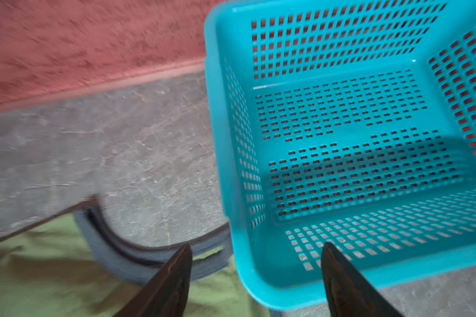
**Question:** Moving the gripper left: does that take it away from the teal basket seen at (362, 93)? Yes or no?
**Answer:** Yes.

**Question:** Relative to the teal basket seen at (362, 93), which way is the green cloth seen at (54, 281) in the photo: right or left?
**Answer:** Left.

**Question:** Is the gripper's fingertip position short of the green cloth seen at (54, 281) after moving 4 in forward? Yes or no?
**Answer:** No.

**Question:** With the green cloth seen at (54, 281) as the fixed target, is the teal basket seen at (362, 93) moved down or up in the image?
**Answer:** Down.

